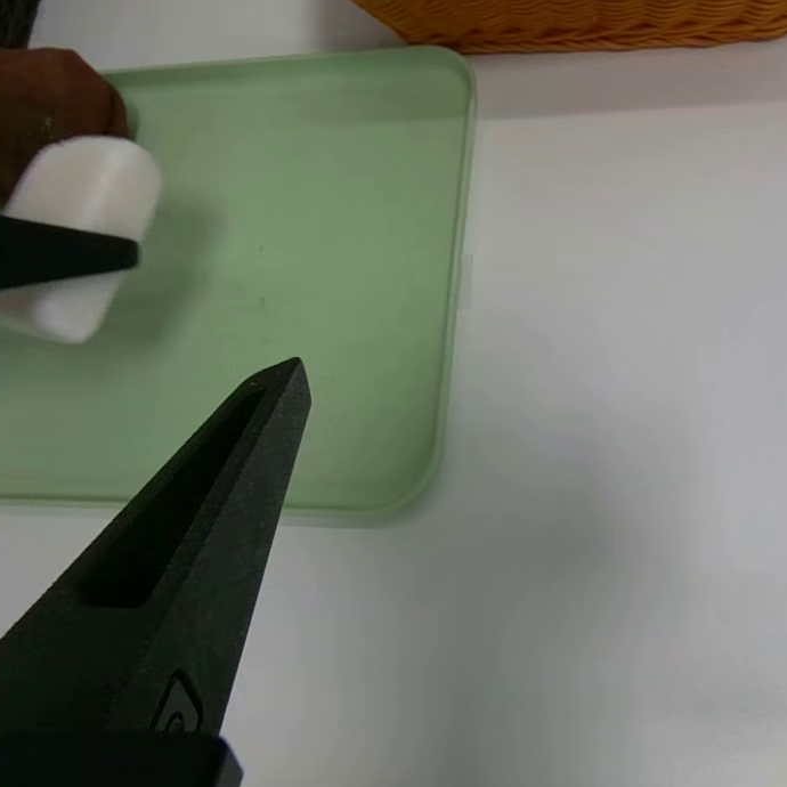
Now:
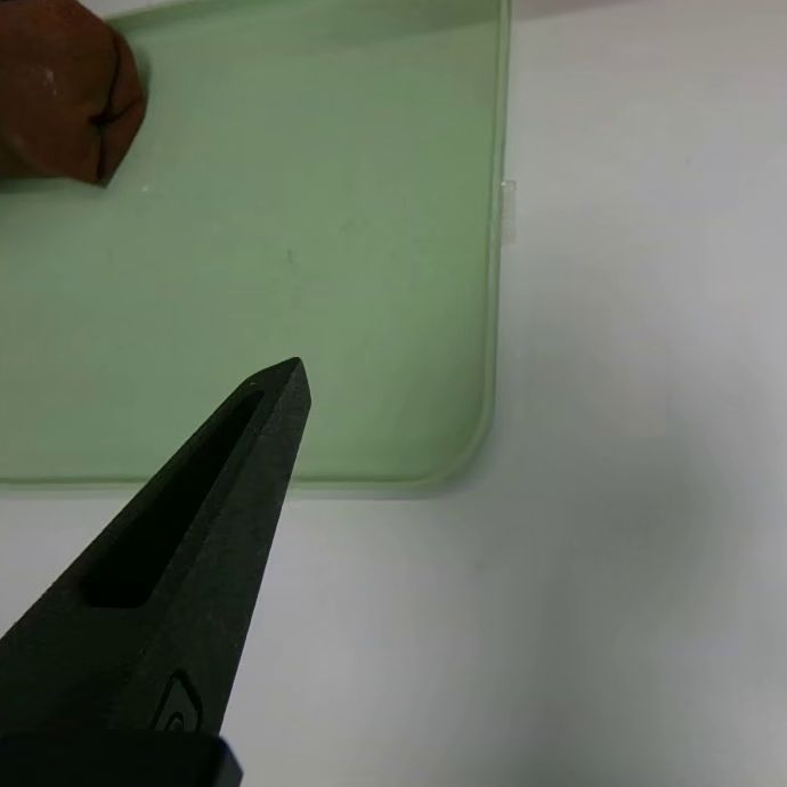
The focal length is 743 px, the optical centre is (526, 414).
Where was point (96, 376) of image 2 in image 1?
[62, 401]
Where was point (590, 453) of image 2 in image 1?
[528, 492]
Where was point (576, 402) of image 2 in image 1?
[518, 447]
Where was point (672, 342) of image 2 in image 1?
[603, 400]
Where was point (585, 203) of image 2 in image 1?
[533, 276]
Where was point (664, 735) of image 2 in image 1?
[583, 742]
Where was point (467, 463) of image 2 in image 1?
[417, 497]
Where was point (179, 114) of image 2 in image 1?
[163, 165]
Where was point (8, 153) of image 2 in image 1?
out of view
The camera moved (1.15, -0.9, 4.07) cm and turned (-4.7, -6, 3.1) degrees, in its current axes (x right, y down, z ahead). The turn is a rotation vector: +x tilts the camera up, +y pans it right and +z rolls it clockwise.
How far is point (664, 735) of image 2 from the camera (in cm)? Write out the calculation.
Same point in image 1: (583, 742)
Lens distortion: small
With the camera's turn undone = (583, 742) rotated by (4.7, 6, -3.1) degrees = (675, 670)
Disparity in y = 670 − 735 = -65 px
Pixels from centre = 670 − 414 = 256 px
Depth = (focal length × move down − pixels from centre × move ahead) ÷ disparity = (743 × (-0.9) − 256 × 4.07) ÷ (-65) = (-668.7 − 1041.92) ÷ (-65) = -1710.62 ÷ (-65) = 26.3 cm
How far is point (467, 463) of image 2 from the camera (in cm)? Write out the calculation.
Same point in image 1: (417, 497)
Lens distortion: small
With the camera's turn undone = (417, 497) rotated by (4.7, 6, -3.1) degrees = (499, 439)
Disparity in x = 499 − 467 = 32 px
Pixels from centre = 499 − 526 = -27 px
Depth = (focal length × move right − pixels from centre × move ahead) ÷ disparity = (743 × 1.15 − (-27) × 4.07) ÷ 32 = (854.45 − (-109.89)) ÷ 32 = 964.34 ÷ 32 = 30.1 cm
